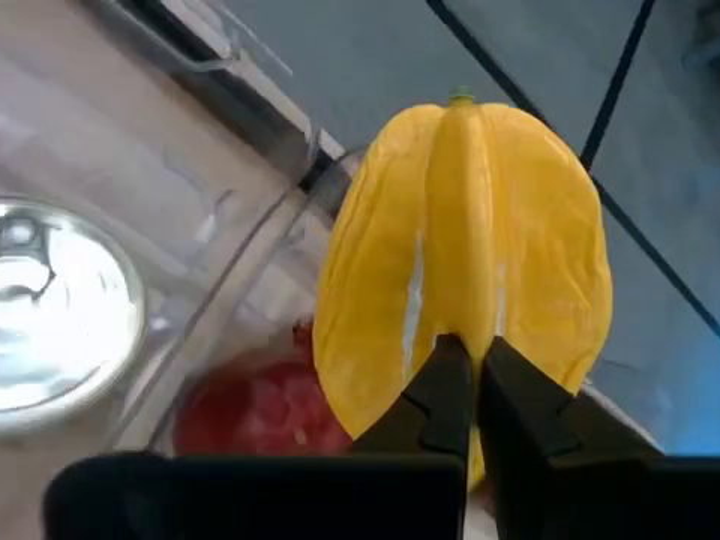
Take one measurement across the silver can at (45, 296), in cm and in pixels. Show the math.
Physical size ~ 8.0 cm
Edges: (45, 204), (45, 425)
Size in the image = 425 - 204 = 221 px
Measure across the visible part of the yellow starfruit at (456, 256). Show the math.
Physical size ~ 7.5 cm
Edges: (320, 284), (602, 227)
Size in the image = sqrt((602 - 320)**2 + (284 - 227)**2) = 288 px
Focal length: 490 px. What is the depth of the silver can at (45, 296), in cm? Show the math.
Depth = focal length * physical size / size in the image = 490 * 8.0 / 221 = 17.7 cm
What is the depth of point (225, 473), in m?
0.035
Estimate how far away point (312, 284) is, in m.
0.287
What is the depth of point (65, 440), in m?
0.206
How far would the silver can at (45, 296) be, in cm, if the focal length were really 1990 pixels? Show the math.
Depth = focal length * physical size / size in the image = 1990 * 8.0 / 221 = 72.0 cm
